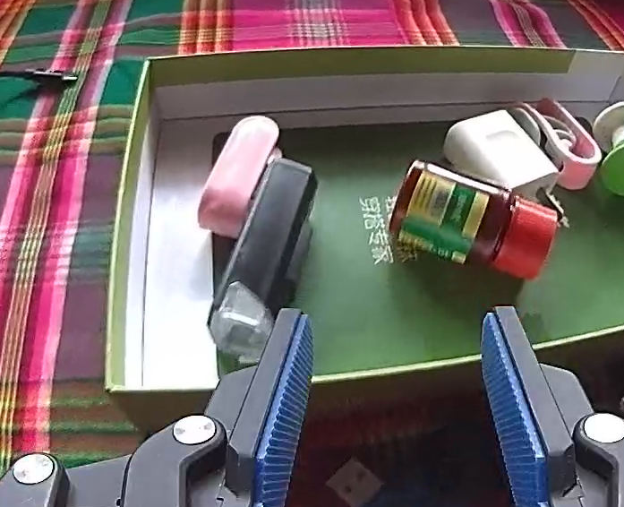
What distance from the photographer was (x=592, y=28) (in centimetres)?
32.1

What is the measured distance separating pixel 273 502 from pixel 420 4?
31.2 centimetres

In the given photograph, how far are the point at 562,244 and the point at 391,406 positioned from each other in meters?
0.104

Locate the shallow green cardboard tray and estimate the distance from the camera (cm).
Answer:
[125, 236], 17.3 cm

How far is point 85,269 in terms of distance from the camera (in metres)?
0.200

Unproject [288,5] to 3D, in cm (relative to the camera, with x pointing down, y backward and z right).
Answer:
(-14.7, -30.7, -1.7)

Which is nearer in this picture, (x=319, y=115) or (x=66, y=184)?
(x=66, y=184)

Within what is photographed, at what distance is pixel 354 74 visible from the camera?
0.772 ft

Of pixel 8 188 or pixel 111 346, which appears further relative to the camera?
pixel 8 188

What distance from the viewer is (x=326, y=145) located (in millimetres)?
238

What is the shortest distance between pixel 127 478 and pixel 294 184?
5.14 inches

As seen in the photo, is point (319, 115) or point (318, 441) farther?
point (319, 115)

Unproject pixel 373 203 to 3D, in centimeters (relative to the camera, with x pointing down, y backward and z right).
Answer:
(-2.0, -22.0, 2.5)

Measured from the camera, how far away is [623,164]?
0.211 metres

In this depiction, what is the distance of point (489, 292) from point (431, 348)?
0.033 m

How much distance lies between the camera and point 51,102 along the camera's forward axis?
0.833 ft

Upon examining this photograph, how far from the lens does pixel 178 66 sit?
0.223 metres

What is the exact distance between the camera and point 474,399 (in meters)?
0.171

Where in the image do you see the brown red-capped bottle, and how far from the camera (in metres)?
(470,219), 0.182 metres
